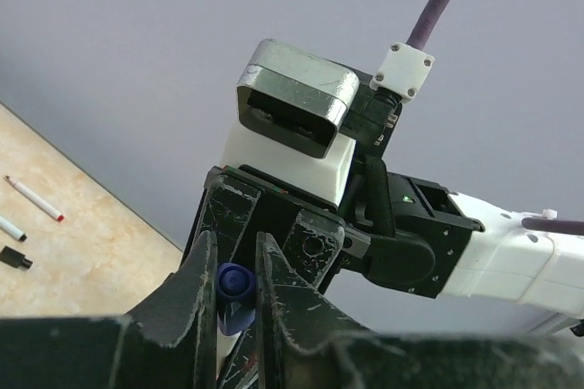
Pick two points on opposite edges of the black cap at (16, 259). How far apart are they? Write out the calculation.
Real size ≈ 3.2 cm
Opposite edges: (1, 252), (30, 266)
Apparent size = √((30 − 1)² + (266 − 252)²) = 32 px
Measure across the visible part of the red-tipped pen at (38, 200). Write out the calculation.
Real size ≈ 8.7 cm
Opposite edges: (7, 177), (62, 219)
Apparent size = √((62 − 7)² + (219 − 177)²) = 69 px
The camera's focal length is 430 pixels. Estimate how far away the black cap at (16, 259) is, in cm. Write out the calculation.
Distance = focal length × real size / apparent size = 430 × 3.2 / 32 = 43.0 cm
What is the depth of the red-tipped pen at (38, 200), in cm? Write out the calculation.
Distance = focal length × real size / apparent size = 430 × 8.7 / 69 = 54.2 cm
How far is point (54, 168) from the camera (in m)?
0.614
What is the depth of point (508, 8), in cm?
52.6
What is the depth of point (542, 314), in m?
0.643
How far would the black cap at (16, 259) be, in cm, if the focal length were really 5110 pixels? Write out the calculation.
Distance = focal length × real size / apparent size = 5110 × 3.2 / 32 = 511.0 cm
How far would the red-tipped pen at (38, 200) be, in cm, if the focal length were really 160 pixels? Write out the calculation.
Distance = focal length × real size / apparent size = 160 × 8.7 / 69 = 20.2 cm
